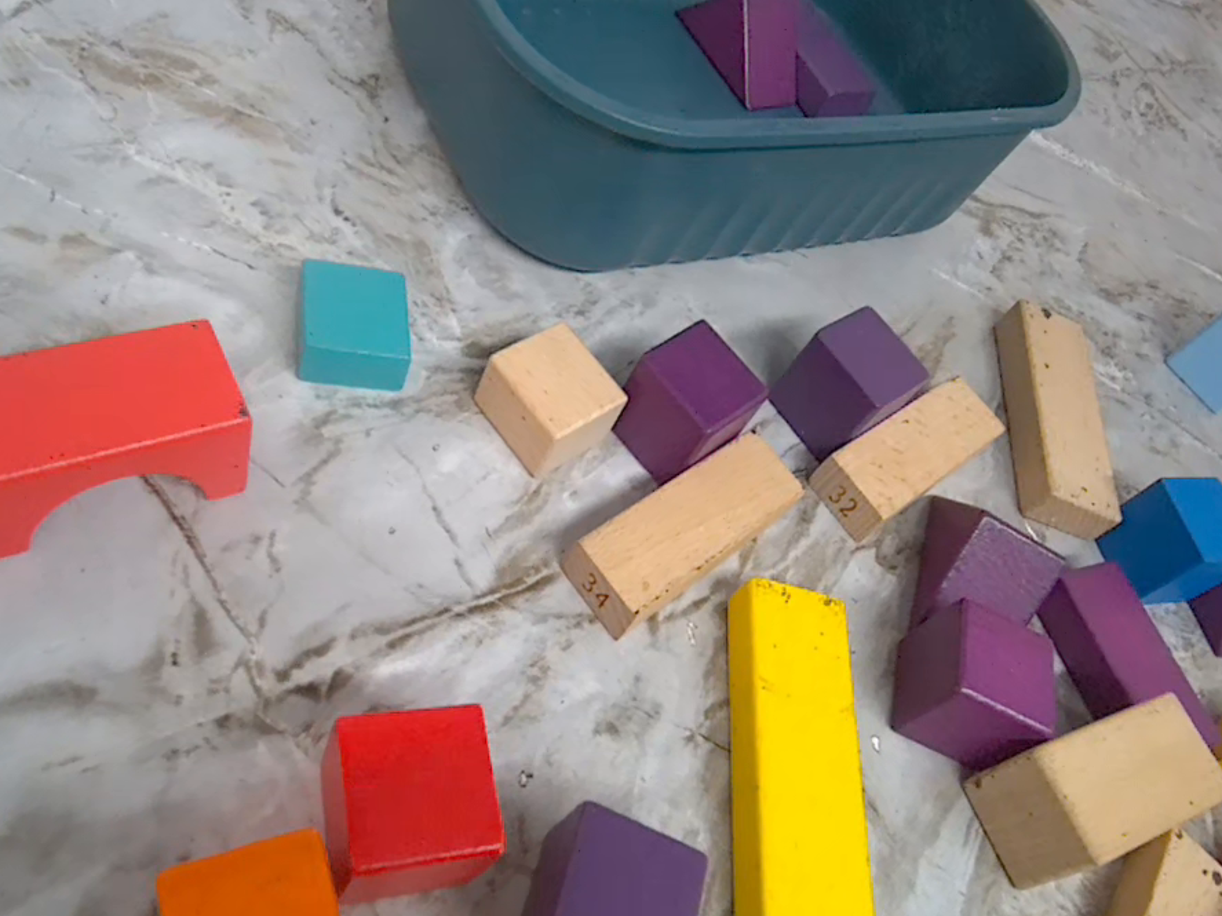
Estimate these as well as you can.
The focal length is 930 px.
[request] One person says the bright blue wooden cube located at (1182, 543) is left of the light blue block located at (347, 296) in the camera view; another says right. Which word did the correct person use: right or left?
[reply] Right
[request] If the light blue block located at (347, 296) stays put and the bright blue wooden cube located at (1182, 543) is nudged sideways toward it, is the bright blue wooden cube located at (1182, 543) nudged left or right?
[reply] Left
